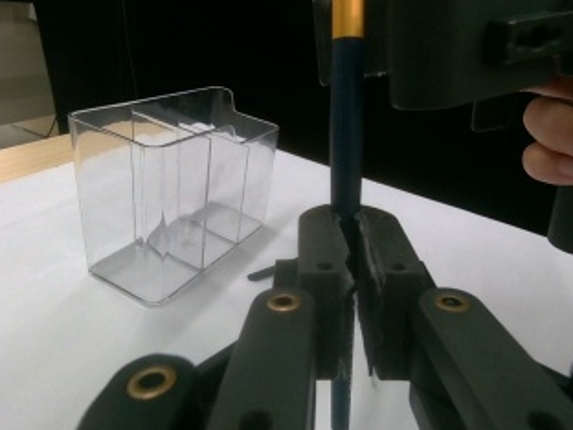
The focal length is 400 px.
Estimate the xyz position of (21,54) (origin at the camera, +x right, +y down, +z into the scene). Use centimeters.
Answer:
(-92.8, -56.3, 143.8)

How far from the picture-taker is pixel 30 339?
207 millimetres

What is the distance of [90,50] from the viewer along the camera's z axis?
1.154 metres

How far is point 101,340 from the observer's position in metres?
0.212

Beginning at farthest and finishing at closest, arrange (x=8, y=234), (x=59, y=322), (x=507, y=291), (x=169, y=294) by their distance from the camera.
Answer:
1. (x=507, y=291)
2. (x=8, y=234)
3. (x=169, y=294)
4. (x=59, y=322)

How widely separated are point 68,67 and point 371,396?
4.079 feet

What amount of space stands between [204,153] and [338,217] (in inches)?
5.86

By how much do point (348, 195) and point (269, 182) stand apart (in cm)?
22.3

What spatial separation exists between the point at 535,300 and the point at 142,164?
29.4 cm

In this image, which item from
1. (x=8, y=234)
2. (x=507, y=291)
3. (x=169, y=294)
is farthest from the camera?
(x=507, y=291)

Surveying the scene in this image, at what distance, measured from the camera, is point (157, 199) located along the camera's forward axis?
205mm

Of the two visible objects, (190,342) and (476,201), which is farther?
(476,201)

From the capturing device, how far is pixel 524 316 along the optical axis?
277 millimetres

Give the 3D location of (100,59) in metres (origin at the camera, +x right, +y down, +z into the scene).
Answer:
(-0.540, -0.451, 1.182)

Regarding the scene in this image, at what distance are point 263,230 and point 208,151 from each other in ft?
0.390

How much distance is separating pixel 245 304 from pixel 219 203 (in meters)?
0.066

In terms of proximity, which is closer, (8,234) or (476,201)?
(8,234)

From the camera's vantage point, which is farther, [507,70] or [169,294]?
[169,294]

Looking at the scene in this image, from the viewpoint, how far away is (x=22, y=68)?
4.796ft

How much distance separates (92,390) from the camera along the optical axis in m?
0.188

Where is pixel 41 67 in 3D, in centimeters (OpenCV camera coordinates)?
(-90.5, -54.7, 151.4)

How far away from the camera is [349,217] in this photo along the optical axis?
8.8cm

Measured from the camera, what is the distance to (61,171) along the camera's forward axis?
0.361 m
